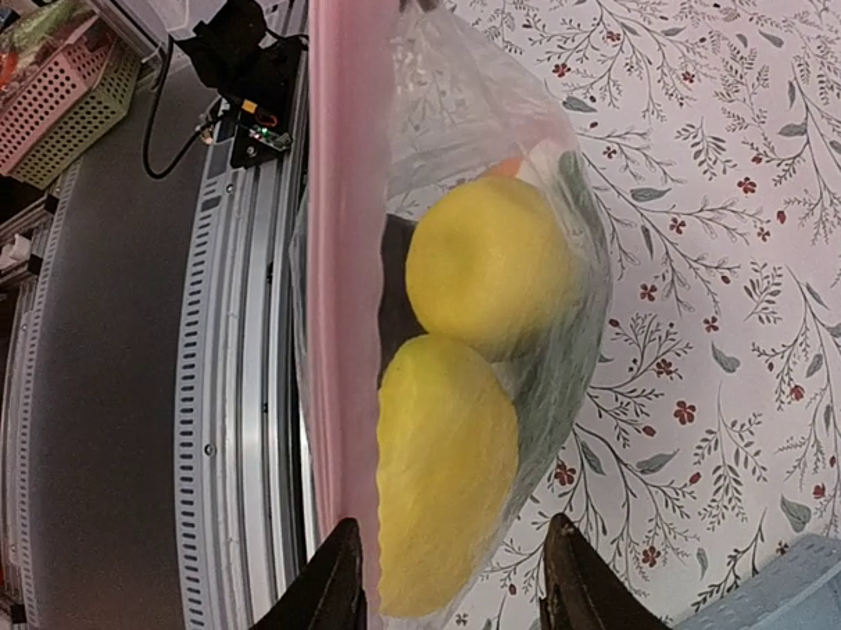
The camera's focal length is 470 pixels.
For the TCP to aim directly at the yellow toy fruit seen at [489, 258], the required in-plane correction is 1.4 centimetres to the right and 2.9 centimetres up.
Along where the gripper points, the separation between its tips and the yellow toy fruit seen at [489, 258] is 9.3 centimetres.
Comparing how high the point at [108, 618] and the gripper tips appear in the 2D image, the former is lower.
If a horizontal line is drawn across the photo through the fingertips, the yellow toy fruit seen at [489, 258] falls above it.
